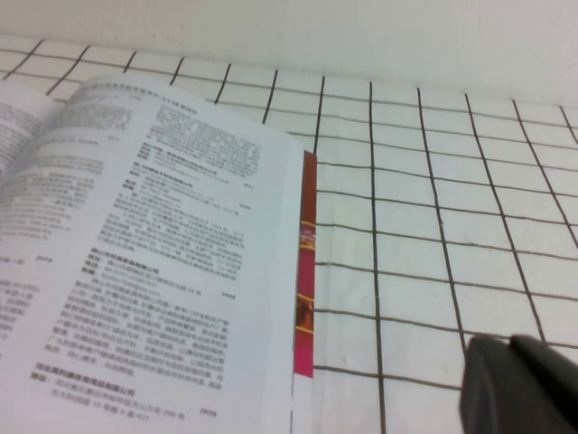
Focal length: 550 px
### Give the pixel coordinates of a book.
[154, 254]

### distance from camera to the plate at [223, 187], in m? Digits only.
no plate in view

